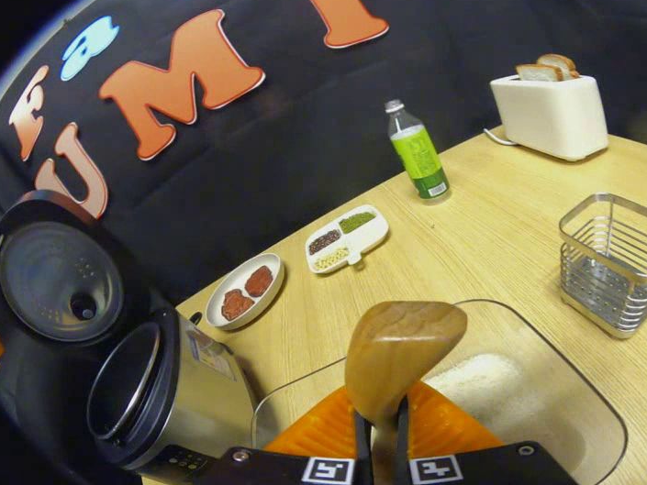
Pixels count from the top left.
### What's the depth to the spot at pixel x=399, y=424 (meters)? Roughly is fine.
0.09 meters

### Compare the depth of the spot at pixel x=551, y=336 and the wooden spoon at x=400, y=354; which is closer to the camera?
the wooden spoon at x=400, y=354

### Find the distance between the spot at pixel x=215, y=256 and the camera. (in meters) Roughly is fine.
0.76 meters

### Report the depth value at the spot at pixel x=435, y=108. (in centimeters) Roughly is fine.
62 centimeters

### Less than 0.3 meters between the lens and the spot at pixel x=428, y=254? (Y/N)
N

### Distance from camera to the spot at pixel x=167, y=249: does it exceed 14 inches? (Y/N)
Y

